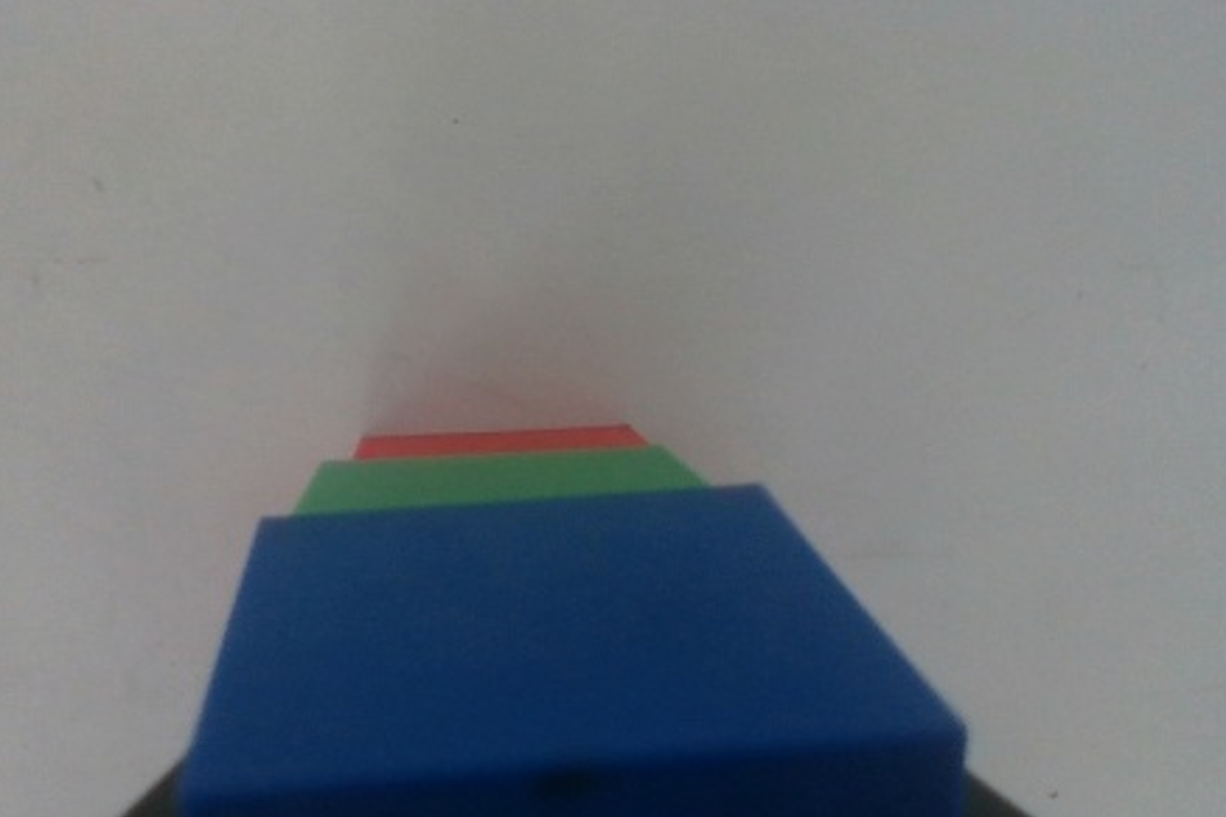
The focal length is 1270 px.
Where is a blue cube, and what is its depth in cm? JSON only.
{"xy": [565, 697], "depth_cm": 10.2}
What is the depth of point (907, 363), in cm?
23.1
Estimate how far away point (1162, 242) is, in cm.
23.0
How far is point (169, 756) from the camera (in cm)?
23.5
